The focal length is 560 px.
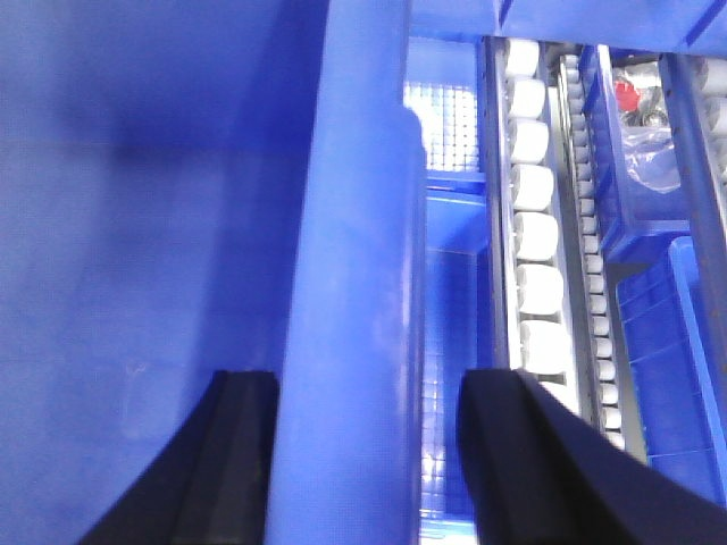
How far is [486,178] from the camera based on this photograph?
1.489 feet

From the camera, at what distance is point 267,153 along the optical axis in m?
0.311

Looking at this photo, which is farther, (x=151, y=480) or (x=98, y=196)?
(x=98, y=196)

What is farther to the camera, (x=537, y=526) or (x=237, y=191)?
(x=237, y=191)

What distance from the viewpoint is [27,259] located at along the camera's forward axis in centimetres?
28.6

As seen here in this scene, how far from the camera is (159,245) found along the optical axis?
0.289 m

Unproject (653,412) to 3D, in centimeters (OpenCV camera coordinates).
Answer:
(40.1, 22.1, 78.0)

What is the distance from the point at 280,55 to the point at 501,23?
0.202 metres

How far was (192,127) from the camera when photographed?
295 millimetres

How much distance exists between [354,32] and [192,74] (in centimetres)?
14.2

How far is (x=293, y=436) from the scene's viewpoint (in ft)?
0.308

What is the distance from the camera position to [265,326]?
27.5 centimetres

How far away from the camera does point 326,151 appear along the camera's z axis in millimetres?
127

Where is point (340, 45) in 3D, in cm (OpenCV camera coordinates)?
(-0.5, -5.1, 13.9)

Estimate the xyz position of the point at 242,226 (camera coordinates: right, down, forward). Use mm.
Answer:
(-62, -14, 294)

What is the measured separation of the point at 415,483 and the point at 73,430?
21.2 cm

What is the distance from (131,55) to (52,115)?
0.070 m

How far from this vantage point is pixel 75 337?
27.0cm

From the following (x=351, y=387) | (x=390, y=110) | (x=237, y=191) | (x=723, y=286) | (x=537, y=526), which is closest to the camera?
(x=537, y=526)

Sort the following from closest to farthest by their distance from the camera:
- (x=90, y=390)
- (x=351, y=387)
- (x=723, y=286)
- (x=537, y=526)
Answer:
1. (x=537, y=526)
2. (x=351, y=387)
3. (x=90, y=390)
4. (x=723, y=286)

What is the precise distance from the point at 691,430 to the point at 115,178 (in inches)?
27.92

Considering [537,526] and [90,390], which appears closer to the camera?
[537,526]

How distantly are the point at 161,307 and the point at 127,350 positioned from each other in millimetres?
25
